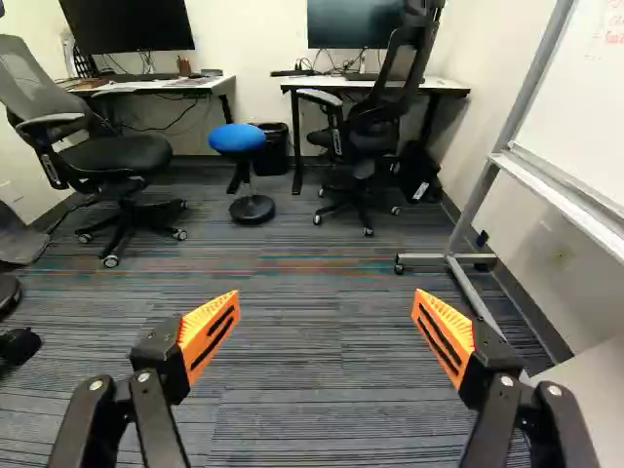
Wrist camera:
**Let me know the depth of the black monitor at (128, 24).**
5.0 feet

**Which of the point at (460, 70) and the black office chair at (370, 122) is at the greater distance from the camera?**
The point at (460, 70)

**How far are the black monitor at (128, 24) and the black bin at (274, 151) from each other?**
4.1 feet

**The black bin at (274, 151) is how far from the camera?**
7.0 feet

**Compare the depth of the point at (106, 388) and the blue seat at (237, 137). Which is farther?**
The blue seat at (237, 137)

**The blue seat at (237, 137) to the point at (253, 406), how far?**
4.2 feet

**I want the one farther from the camera, the point at (387, 241) or the point at (253, 406).**
The point at (387, 241)

